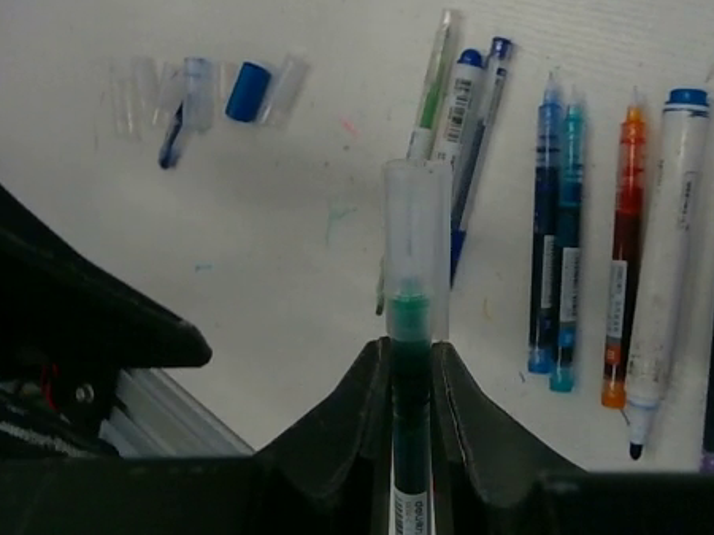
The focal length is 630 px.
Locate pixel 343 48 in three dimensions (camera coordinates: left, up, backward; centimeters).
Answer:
(0.7, 11.0, -31.1)

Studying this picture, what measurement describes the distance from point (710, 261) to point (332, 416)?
0.178 metres

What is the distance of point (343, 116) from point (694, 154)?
0.170 meters

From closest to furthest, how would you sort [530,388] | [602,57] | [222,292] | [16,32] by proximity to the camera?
[602,57] → [530,388] → [222,292] → [16,32]

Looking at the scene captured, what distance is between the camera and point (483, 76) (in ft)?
0.847

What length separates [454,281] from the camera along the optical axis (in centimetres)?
28.1

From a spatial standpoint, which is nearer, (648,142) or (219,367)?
(648,142)

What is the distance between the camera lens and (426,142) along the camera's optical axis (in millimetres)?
278

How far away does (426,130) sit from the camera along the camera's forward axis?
27.7cm

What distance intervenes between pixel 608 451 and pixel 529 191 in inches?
4.34

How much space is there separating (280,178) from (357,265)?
70mm

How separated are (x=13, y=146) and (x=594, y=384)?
0.502 m

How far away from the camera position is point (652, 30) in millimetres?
219

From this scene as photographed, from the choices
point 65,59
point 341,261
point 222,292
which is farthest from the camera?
point 65,59

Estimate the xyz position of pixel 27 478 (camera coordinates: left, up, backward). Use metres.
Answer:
(0.018, -0.012, -0.036)

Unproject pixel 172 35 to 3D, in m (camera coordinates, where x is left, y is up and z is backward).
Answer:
(0.115, 0.145, -0.396)

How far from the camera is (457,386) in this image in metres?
0.107

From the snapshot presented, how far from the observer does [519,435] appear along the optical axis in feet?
0.283

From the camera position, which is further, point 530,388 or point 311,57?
point 311,57

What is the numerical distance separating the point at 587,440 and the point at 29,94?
0.490 metres

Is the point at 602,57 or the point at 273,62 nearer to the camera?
the point at 602,57

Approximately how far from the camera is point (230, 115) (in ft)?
1.139

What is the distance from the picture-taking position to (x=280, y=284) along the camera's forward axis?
1.155 feet
